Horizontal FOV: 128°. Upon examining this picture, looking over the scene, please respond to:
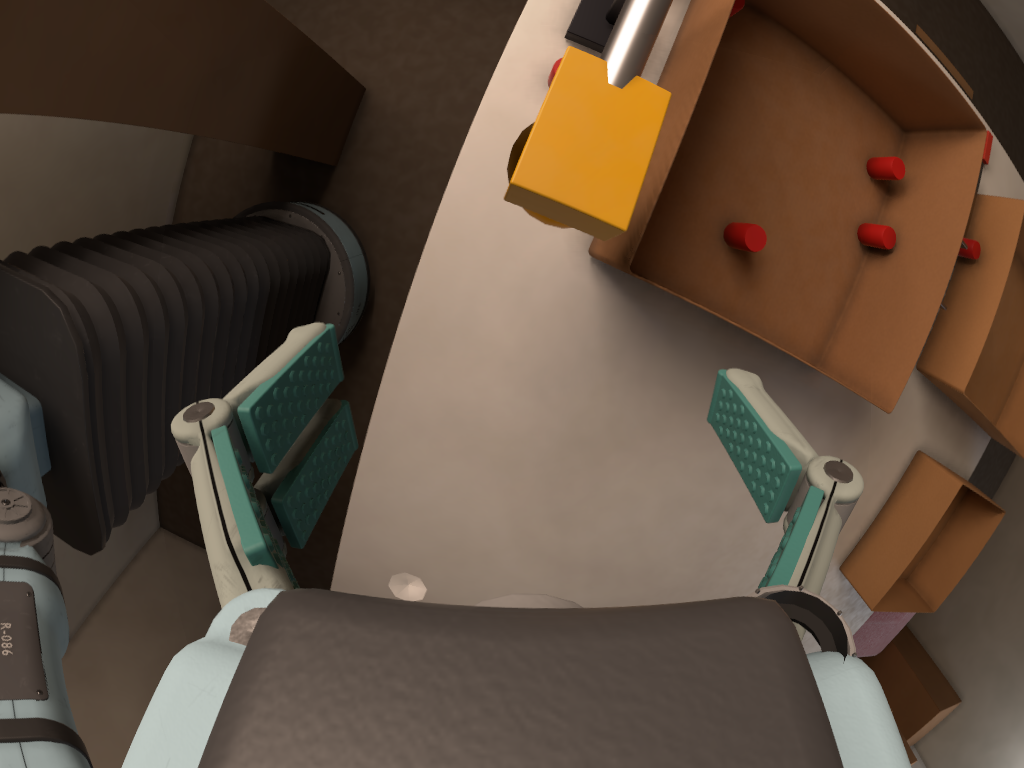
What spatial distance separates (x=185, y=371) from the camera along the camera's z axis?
58.8cm

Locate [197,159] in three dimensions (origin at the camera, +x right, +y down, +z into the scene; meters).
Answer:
(-1.098, -0.784, 1.199)

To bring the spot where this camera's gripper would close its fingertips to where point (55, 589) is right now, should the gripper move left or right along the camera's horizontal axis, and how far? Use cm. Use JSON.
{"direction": "left", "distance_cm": 34.1}

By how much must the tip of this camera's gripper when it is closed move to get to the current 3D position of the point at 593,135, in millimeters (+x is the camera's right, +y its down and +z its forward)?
(54, -184, 162)

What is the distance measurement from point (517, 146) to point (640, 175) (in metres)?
0.12

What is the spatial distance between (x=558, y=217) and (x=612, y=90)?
111 millimetres

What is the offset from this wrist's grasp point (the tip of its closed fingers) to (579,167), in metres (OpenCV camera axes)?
(0.043, -0.157, 0.164)

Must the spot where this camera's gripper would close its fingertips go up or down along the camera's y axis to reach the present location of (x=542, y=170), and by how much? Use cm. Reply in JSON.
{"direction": "up", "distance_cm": 15.2}

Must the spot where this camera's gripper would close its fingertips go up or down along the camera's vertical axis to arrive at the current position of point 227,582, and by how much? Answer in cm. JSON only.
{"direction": "down", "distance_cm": 2.4}

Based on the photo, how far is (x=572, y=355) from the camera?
2.410 ft

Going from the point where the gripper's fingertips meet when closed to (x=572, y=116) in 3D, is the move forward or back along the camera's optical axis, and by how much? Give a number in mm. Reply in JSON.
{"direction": "forward", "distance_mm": 158}

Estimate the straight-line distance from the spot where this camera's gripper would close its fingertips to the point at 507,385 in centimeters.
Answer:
61.7

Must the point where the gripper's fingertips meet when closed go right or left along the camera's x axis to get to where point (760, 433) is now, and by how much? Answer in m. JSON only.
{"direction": "right", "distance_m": 0.057}

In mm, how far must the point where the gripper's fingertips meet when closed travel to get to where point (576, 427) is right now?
661

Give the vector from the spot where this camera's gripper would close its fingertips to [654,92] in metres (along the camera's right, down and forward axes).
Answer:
(0.106, -0.230, 0.161)

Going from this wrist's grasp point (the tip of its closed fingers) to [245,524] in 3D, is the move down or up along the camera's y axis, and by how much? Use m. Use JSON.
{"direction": "down", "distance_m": 0.017}

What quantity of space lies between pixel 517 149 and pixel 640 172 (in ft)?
0.40

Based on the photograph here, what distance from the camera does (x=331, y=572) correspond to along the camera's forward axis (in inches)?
72.43

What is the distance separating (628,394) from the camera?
0.76 metres

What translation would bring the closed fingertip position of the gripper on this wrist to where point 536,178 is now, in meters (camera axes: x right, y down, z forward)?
(0.012, -0.146, 0.162)
